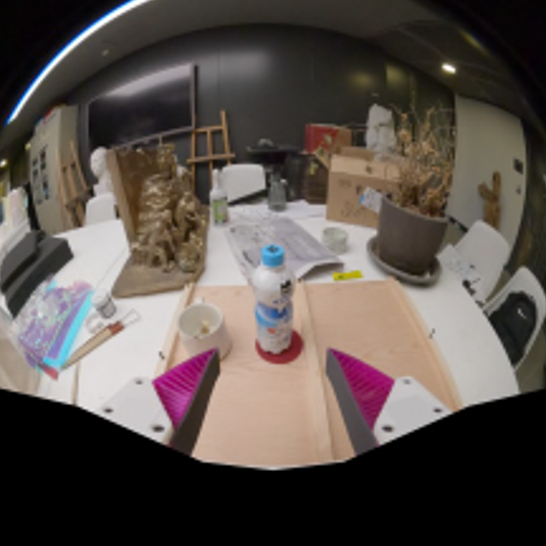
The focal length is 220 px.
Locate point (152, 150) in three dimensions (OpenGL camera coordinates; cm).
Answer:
(-48.3, 48.8, -68.4)

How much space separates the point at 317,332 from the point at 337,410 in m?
0.174

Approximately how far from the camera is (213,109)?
1805 mm

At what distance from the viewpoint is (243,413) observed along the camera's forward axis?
30.0 cm

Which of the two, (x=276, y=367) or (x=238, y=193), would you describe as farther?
(x=238, y=193)

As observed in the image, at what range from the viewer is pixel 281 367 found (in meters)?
0.372

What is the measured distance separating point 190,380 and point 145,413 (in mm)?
42

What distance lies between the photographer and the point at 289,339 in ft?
1.240

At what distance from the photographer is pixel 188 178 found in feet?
2.610

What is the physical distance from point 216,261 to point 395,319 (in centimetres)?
52.0

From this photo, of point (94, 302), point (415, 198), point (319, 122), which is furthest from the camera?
point (319, 122)

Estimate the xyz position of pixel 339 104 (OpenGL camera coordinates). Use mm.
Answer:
(760, 1907, -1868)

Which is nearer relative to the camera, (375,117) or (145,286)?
(145,286)

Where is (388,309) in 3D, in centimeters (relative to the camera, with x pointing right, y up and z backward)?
(27.8, -9.0, -47.8)

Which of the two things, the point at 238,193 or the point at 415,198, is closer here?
the point at 415,198

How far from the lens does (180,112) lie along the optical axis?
170.5 cm

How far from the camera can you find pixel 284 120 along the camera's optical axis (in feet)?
6.423

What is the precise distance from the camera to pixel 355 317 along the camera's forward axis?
464mm

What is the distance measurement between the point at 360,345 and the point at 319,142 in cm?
195.6

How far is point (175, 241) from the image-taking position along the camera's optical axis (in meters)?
0.607

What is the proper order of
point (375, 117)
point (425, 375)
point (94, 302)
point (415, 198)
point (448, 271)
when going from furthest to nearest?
point (375, 117) > point (448, 271) > point (415, 198) > point (94, 302) > point (425, 375)

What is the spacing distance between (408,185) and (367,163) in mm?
321

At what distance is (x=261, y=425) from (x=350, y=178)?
834mm
